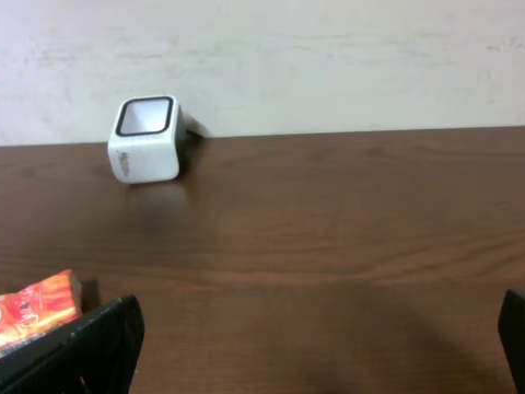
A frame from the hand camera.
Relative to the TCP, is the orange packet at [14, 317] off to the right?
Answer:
No
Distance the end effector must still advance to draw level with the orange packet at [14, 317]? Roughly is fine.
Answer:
13 cm
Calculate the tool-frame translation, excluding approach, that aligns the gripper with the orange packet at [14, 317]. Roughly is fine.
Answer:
Left by 23 cm, down by 12 cm
